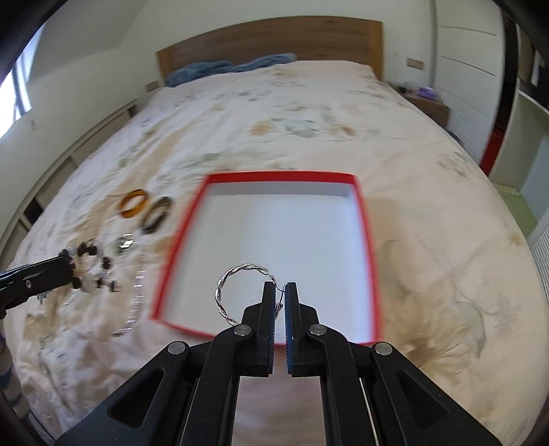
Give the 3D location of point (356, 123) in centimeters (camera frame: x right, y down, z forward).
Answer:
(19.0, -27.4, 44.8)

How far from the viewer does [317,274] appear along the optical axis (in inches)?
8.64

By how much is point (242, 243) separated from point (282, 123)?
14.31 inches

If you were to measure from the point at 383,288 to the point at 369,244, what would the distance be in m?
0.052

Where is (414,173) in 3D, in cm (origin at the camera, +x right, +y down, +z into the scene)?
(22.5, -10.0, 29.0)

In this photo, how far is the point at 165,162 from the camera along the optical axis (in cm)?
43.2

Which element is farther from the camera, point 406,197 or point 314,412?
point 406,197

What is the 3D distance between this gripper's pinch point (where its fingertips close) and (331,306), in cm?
9.0

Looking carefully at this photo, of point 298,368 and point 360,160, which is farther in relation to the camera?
point 360,160

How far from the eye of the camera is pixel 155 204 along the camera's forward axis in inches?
13.12

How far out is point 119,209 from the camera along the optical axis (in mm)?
343

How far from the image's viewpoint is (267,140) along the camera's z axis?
0.415 meters

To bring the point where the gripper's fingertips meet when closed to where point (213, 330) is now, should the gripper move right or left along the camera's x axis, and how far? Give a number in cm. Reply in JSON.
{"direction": "left", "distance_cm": 6.7}

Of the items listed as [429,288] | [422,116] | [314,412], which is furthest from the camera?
[422,116]

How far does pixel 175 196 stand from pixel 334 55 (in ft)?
5.269

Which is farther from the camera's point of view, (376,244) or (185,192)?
(185,192)

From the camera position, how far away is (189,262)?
239 millimetres

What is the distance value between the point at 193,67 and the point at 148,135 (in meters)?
0.910

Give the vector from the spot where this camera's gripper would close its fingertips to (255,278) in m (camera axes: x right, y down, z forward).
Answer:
(-0.027, 0.012, 0.093)

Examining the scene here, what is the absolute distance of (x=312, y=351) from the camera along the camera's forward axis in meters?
0.071

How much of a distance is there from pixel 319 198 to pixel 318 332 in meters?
0.228

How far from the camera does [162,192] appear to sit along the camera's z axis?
35.6 cm

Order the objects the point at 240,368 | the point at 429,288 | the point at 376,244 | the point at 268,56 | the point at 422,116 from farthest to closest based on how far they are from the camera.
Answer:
the point at 268,56 > the point at 422,116 > the point at 376,244 > the point at 429,288 > the point at 240,368

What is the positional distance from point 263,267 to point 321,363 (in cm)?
16.9

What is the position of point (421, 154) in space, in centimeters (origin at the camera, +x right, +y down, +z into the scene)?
(28.1, -15.7, 32.8)

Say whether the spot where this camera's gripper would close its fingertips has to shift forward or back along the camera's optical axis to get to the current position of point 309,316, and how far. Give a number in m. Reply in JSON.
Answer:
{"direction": "back", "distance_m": 0.038}

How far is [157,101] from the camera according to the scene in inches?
41.65
